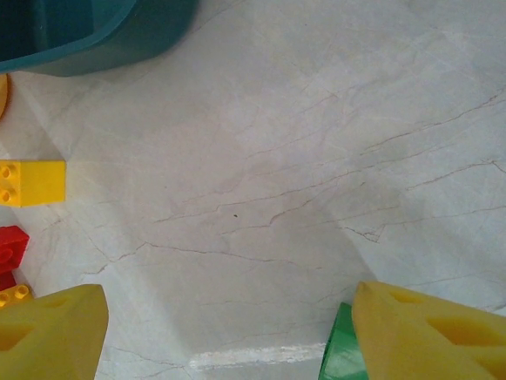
Query: If the green brick at (338, 355) were moved to the other side of the lone yellow brick at (25, 182), which way would it travel in the picture, right or left?
Result: Left
Query: Does the lone yellow brick at (25, 182) miss out on being the more distant of it and the green brick at (338, 355) from the lens?
Result: No
Query: After mirroring the image top-to-bottom, which would appear higher, the lone yellow brick at (25, 182) or the green brick at (338, 355)?
Result: The green brick
Query: Which half of the photo could be discarded by mistake without losing the green brick at (338, 355), right or left?
Result: Left
